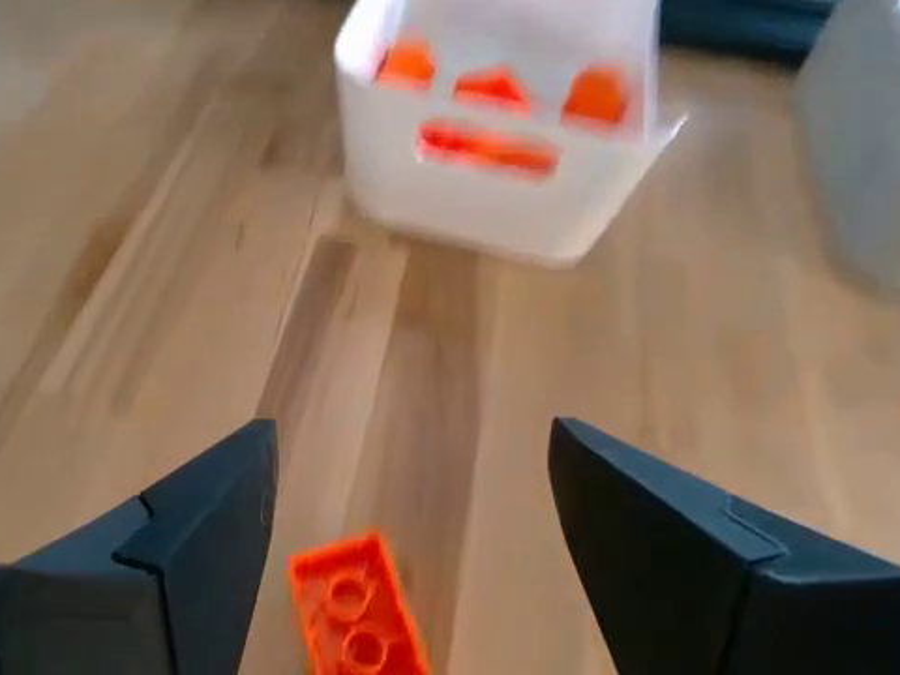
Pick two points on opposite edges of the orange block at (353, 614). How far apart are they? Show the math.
Real span ≈ 3.1 cm
Edge pixels: (300, 628), (404, 602)
Apparent span = √((404 − 300)² + (628 − 602)²) = 107 px
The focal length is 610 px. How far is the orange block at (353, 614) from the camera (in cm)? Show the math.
Depth = focal length × real span ÷ apparent span = 610 × 3.1 ÷ 107 = 17.7 cm
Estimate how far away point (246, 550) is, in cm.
8.4
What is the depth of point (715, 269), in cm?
29.2
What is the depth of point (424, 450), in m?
0.23
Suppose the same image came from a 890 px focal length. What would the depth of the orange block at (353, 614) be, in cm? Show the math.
Depth = focal length × real span ÷ apparent span = 890 × 3.1 ÷ 107 = 25.8 cm
